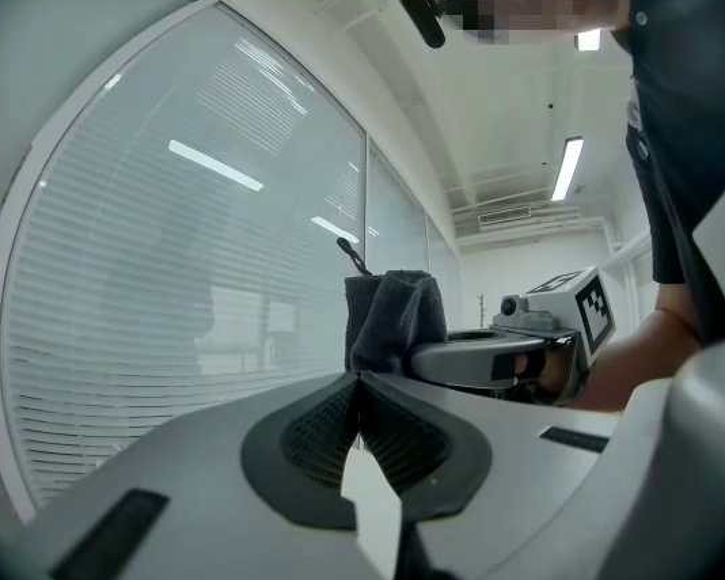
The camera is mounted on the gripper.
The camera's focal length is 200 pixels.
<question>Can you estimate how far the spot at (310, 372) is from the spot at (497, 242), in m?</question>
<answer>That's roughly 3.992 m.</answer>
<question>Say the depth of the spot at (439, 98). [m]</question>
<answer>I'd say 1.453 m.</answer>
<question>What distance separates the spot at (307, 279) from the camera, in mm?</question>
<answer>672 mm from the camera.</answer>
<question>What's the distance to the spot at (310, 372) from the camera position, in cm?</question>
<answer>It's roughly 65.6 cm from the lens.</answer>
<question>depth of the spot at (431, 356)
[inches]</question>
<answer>Close to 5.4 in.</answer>
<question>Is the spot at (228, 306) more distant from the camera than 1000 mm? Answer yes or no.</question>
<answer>No</answer>
